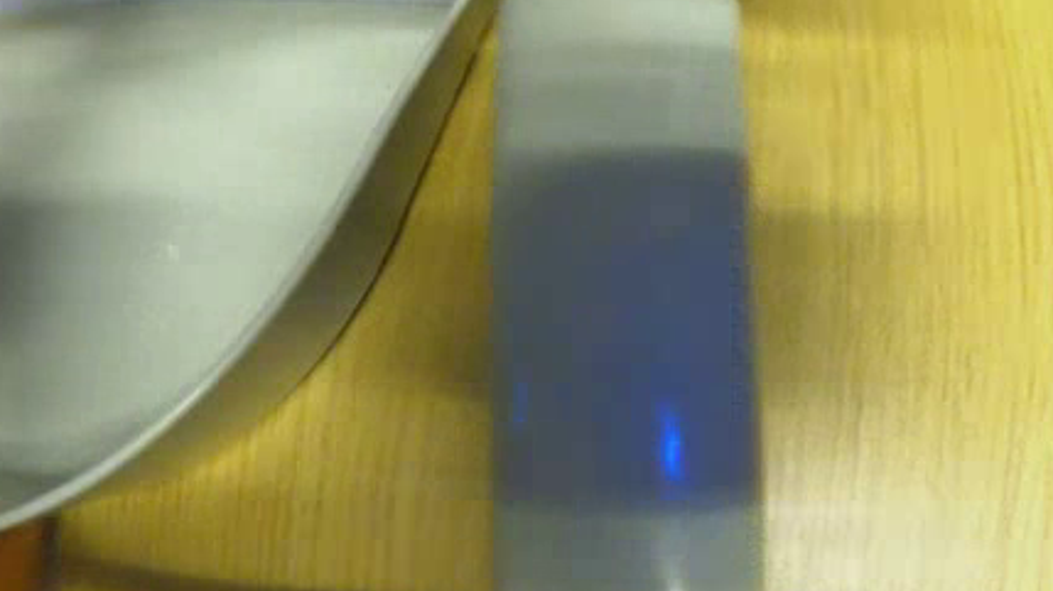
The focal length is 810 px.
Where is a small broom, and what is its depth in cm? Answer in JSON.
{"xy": [624, 373], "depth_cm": 10.0}
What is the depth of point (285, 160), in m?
0.17
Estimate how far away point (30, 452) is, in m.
0.17
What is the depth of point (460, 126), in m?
0.17
